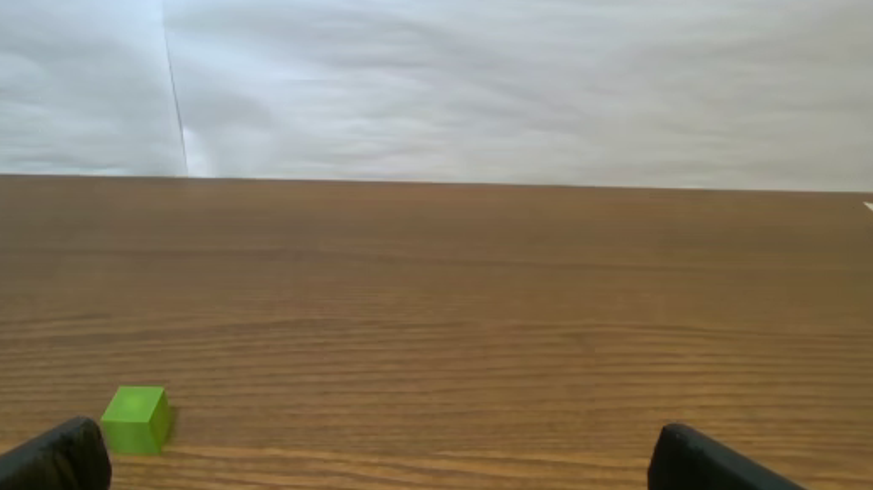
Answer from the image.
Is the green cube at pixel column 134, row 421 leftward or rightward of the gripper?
Left
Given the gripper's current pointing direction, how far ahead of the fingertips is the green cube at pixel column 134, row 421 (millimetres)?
154 millimetres
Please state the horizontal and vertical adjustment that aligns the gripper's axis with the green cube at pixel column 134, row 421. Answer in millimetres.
Left: 134 millimetres and down: 136 millimetres
